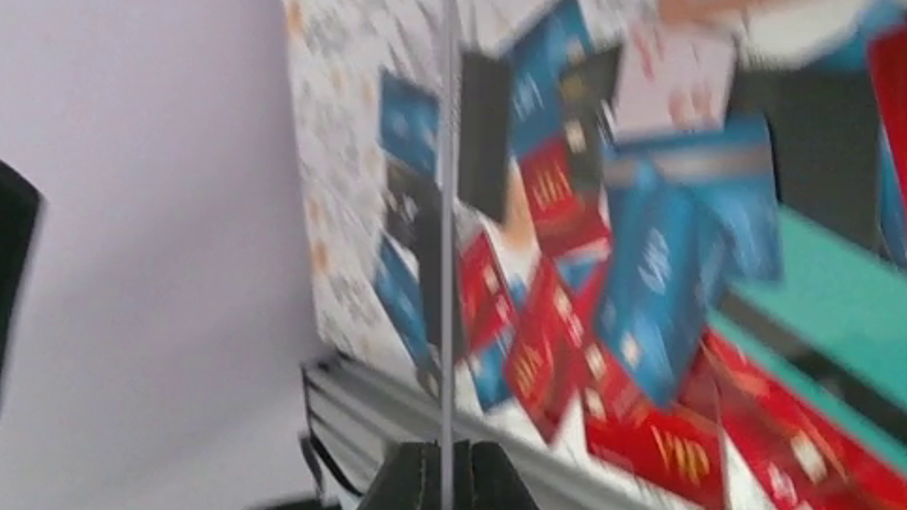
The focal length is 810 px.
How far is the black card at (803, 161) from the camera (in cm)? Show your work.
Real size ≈ 4.4 cm
Edge pixels: (802, 214), (805, 69)
Size in the image = sqrt((805 - 802)^2 + (214 - 69)^2) = 145 px
Depth = focal length * real size / size in the image = 810 * 4.4 / 145 = 24.6 cm
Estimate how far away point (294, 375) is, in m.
0.755
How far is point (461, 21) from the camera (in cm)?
42.9
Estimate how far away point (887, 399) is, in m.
0.229
